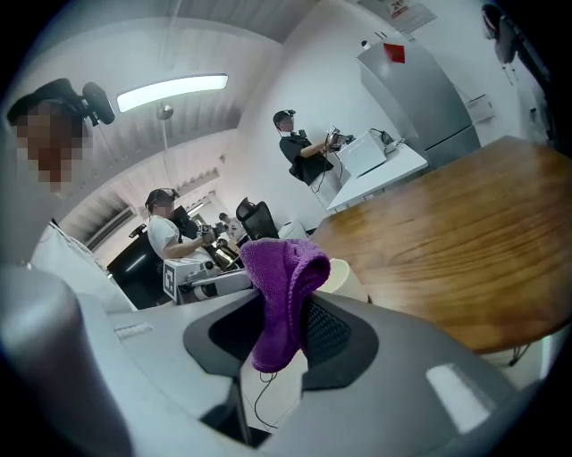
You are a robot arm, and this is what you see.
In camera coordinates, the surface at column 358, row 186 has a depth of 85 cm.
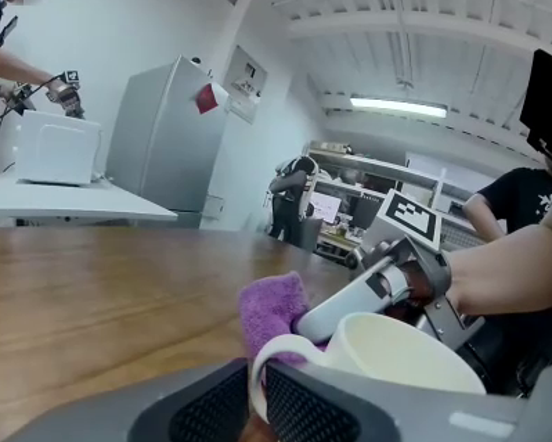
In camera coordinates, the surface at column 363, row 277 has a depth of 15 cm.
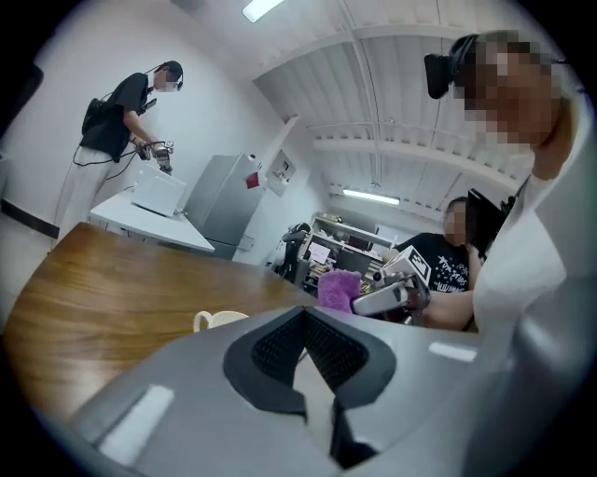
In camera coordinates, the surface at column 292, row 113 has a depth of 220 cm.
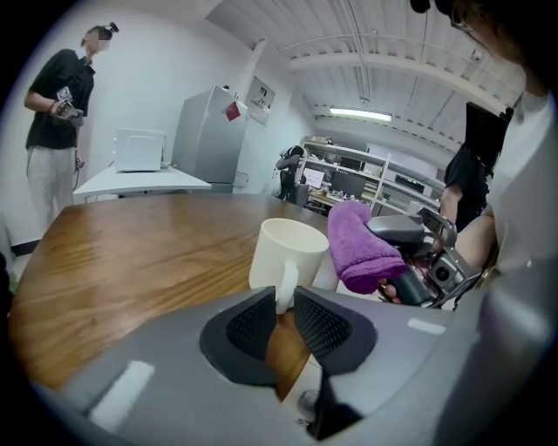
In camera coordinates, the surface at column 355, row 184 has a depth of 250 cm.
